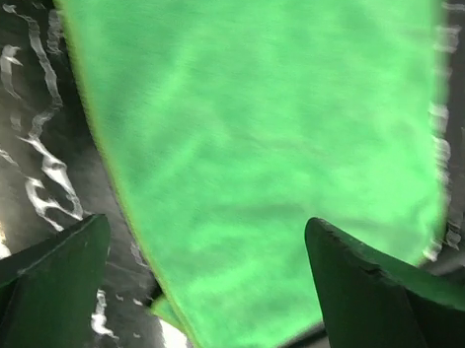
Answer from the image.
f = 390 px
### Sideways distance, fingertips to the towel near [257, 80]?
right by 1.3 inches

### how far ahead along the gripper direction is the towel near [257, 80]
~5.8 inches

